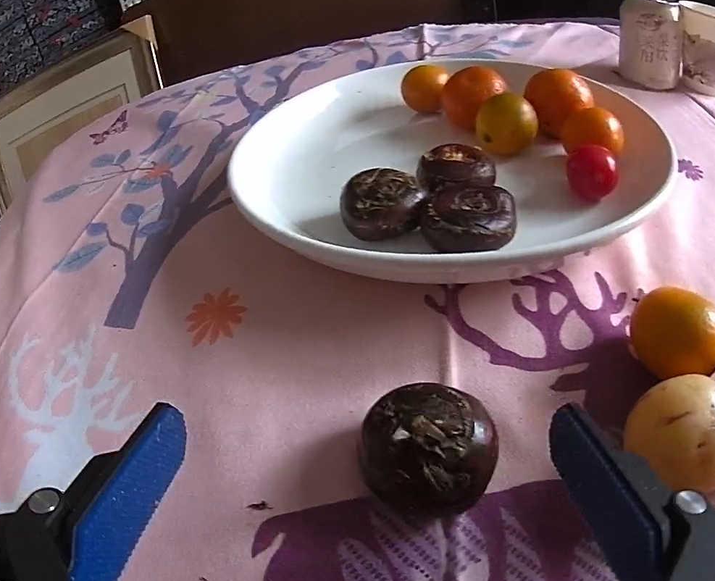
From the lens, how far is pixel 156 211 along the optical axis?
292 mm

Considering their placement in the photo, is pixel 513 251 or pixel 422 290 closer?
pixel 513 251

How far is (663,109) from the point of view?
0.29m

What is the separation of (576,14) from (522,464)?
1.20 m

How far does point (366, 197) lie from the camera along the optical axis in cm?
20.0

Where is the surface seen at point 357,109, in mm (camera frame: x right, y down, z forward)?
(0, -138, 320)

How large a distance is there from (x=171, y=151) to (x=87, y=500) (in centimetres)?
36.2

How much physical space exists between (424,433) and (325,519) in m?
0.05

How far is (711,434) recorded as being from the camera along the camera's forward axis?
93mm

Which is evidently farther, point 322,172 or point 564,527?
point 322,172

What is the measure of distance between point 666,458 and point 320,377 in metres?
0.13

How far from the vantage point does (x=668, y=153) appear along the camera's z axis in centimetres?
18.1

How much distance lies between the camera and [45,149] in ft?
3.22

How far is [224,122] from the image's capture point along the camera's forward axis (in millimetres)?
378

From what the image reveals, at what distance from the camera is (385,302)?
19.3 cm

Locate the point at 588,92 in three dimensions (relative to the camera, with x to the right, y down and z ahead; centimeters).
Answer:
(14.4, -12.3, 23.2)

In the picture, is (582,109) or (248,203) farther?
(582,109)

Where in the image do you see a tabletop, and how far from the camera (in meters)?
(300, 358), 0.180 meters
